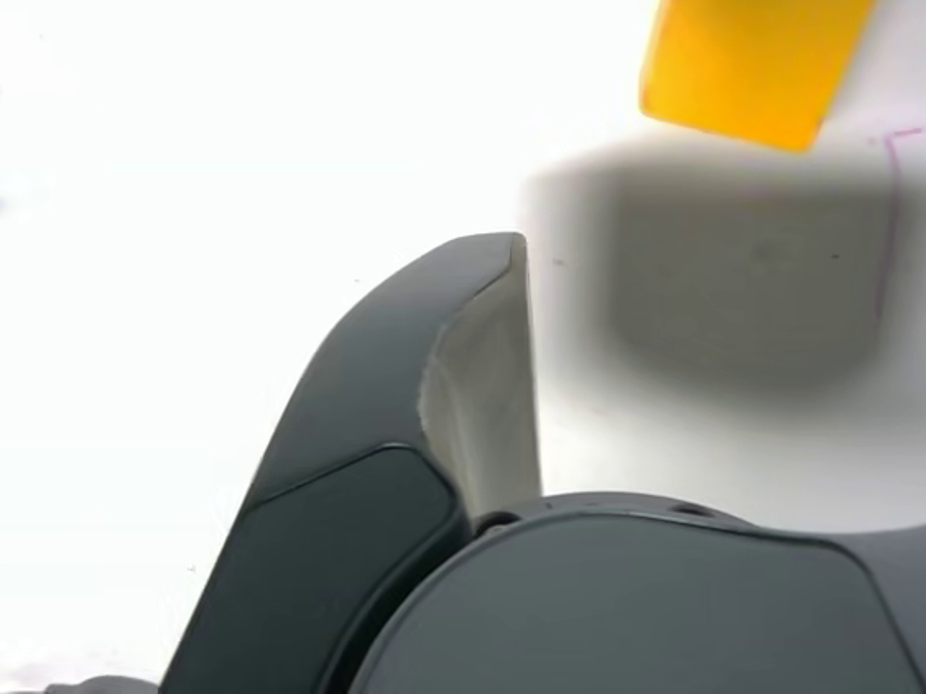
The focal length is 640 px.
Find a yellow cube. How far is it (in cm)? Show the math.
Position in the image: (760, 32)
Edges: (656, 11), (851, 60)
Apparent span = sqrt((851 - 656)^2 + (60 - 11)^2) = 201 px
True span ≈ 4.2 cm
Distance = focal length * true span / apparent span = 640 * 4.2 / 201 = 13.4 cm
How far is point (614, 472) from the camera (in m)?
0.251
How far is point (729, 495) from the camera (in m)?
0.248
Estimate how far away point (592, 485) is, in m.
0.256
